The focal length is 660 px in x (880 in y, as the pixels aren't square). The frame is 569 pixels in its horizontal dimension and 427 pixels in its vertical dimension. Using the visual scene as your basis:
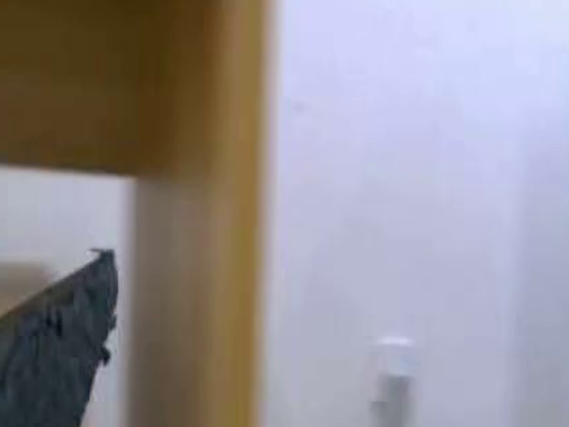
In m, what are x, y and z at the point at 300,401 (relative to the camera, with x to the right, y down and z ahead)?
(0.030, 0.256, 1.177)

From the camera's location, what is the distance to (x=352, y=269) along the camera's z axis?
1218 mm

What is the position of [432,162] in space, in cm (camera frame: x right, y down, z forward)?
(29.2, -7.5, 128.6)

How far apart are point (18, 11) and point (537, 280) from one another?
1.176m

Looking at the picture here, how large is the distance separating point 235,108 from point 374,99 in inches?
34.36

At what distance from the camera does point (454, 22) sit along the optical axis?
1301 millimetres

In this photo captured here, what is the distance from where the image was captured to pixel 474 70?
132.2cm

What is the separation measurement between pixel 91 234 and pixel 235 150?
0.658 m

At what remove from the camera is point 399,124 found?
125.7 cm

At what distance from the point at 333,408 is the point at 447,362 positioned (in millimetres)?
262

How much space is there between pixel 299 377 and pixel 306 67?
0.414 meters

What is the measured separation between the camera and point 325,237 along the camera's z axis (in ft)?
3.923

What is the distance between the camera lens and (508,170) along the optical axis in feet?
4.453

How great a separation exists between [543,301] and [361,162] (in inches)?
19.90

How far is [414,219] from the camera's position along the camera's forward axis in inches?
49.98

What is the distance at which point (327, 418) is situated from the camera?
1.197m

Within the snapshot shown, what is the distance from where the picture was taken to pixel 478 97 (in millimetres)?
1328

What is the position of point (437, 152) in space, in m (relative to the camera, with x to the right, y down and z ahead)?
(0.303, -0.089, 1.290)
